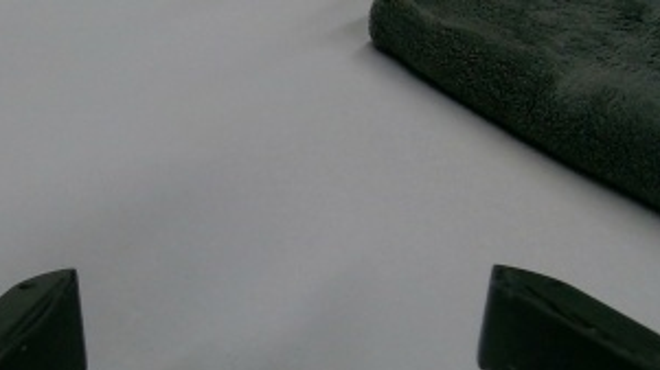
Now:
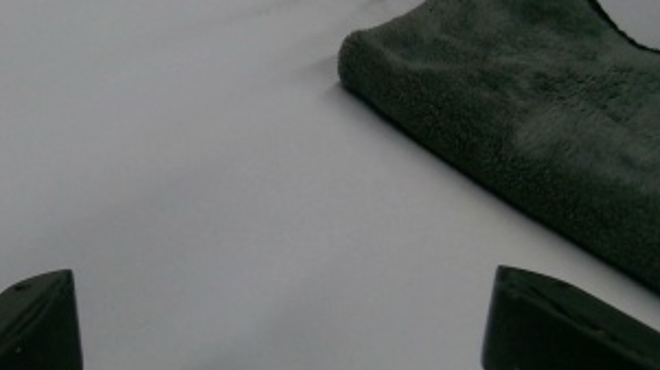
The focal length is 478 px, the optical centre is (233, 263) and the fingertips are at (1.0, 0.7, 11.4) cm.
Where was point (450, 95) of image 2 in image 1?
[483, 49]
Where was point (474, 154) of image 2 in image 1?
[508, 112]
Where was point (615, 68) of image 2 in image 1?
out of view
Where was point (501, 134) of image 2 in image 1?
[536, 88]
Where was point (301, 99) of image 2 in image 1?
[330, 63]
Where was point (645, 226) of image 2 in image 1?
out of view
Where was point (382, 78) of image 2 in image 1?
[414, 35]
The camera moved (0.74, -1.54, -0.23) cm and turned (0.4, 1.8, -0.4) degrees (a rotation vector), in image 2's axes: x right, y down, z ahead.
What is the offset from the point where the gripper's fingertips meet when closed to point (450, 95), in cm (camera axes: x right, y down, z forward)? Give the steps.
Match in image 1: (483, 49)
Lens distortion: small
Without the rotation = (483, 49) rotated by (-0.4, -1.8, 0.4) degrees = (465, 58)
Disparity in y = 58 - 95 = -37 px
Pixels from centre = 58 - 263 = -205 px
Depth = (focal length × move down - pixels from centre × move ahead) / disparity = (478 × (-1.54) - (-205) × (-0.23)) / (-37) = (-736.12 - 47.15) / (-37) = -783.27 / (-37) = 21.2 cm
Right of the camera = (x - centre x) × depth / focal length = (450 - 233) × 21.2 / 478 = 9.6 cm
Down from the camera = (y - centre y) × depth / focal length = (95 - 263) × 21.2 / 478 = -7.5 cm
From the fingertips = (right, down, depth) - fingertips = (9.6, -7.5, 21.2) - (1.0, 0.7, 11.4) = (8.6, -8.2, 9.8) cm
Between the fingers? no
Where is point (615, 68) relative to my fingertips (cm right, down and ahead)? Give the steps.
Match in image 1: out of view, so can't triangulate
Estimated depth ≈ 23.2 cm
Right of the camera ≈ 18.8 cm
Down from the camera ≈ -9.6 cm
From the fingertips = (right, down, depth) - fingertips = (18.8, -9.6, 23.2) - (1.0, 0.7, 11.4) = (17.8, -10.3, 11.8) cm
Between the fingers? no
